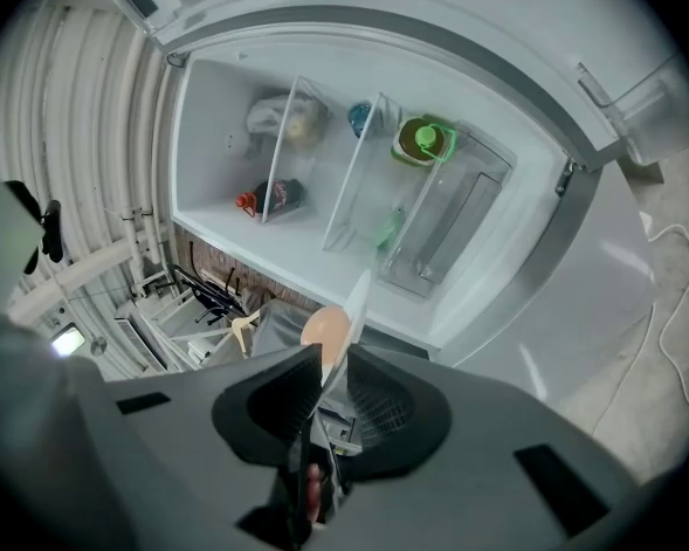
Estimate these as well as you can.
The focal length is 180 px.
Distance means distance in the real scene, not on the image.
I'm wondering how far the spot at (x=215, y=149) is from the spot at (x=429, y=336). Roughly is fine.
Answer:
About 75 cm
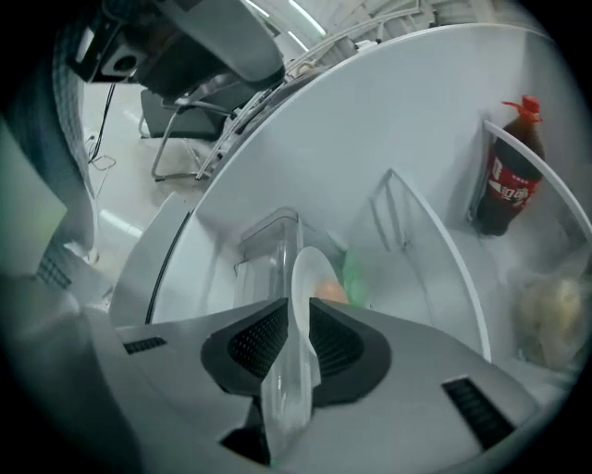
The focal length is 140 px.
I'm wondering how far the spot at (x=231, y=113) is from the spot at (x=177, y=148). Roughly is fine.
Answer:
About 62 cm
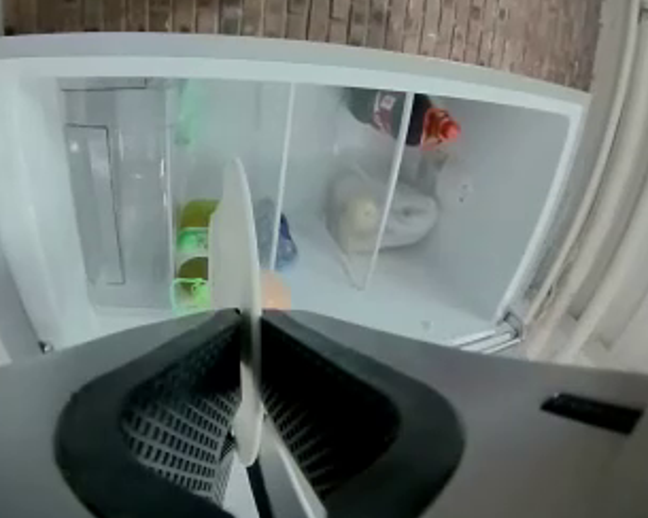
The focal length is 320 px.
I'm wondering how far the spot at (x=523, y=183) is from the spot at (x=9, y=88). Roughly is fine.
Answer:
About 74 cm
